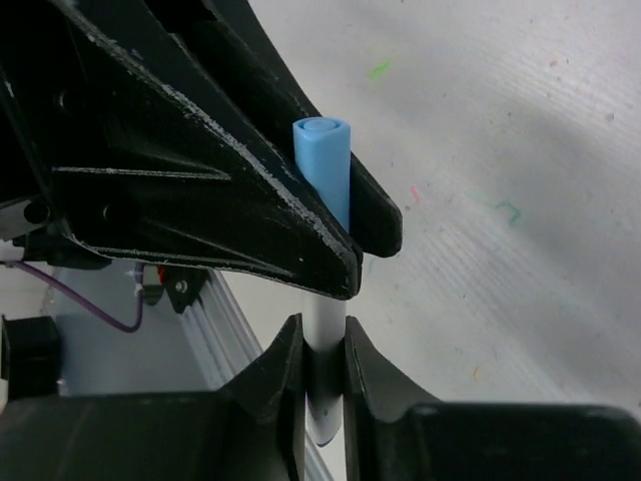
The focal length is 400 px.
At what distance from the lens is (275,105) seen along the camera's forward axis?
9.3 cm

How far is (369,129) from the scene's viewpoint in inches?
11.15

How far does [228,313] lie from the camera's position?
38.8 centimetres

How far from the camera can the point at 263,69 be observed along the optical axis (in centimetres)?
9.3

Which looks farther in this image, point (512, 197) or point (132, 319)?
point (132, 319)

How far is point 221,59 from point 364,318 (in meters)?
0.21

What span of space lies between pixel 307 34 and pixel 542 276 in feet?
0.87

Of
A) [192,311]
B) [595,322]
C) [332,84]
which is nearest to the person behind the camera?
[595,322]

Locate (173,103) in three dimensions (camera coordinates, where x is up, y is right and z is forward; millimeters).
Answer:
(29, -31, 79)

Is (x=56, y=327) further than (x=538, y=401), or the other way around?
(x=56, y=327)

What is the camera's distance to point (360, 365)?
9.4 cm

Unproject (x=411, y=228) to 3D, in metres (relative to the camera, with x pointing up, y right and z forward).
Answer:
(0.012, 0.054, 0.257)

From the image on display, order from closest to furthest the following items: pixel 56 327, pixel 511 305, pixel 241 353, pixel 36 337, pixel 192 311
pixel 511 305 → pixel 241 353 → pixel 192 311 → pixel 36 337 → pixel 56 327

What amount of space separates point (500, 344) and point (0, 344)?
877 mm

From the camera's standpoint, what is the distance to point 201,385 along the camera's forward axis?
0.42 m

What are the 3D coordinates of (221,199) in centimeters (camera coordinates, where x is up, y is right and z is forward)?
(1.1, -2.4, 8.8)

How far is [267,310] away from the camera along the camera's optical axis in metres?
0.35

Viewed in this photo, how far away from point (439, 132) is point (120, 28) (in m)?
0.20

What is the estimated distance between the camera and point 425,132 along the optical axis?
0.25 metres

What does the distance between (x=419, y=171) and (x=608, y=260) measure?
0.12m

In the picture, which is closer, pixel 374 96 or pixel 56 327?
pixel 374 96

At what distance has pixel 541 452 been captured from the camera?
3.1 centimetres

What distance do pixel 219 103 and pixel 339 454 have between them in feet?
0.91
